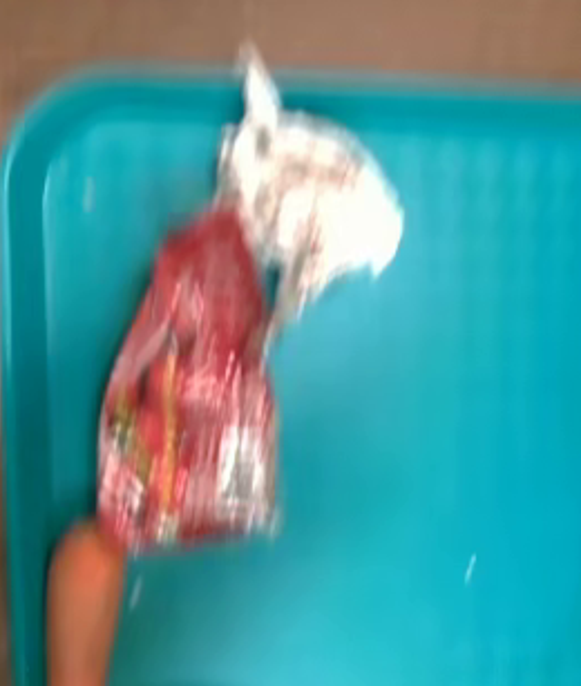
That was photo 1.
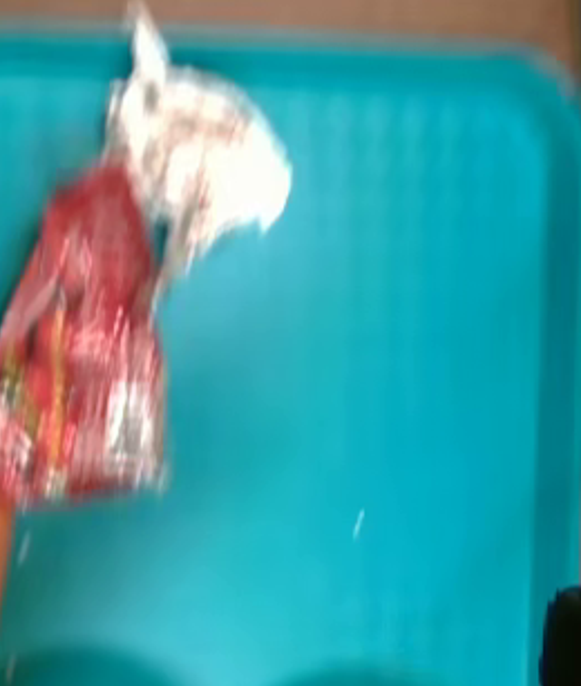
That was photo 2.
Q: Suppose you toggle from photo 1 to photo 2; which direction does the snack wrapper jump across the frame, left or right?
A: left
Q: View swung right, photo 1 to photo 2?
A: yes
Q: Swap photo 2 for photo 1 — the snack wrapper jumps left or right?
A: right
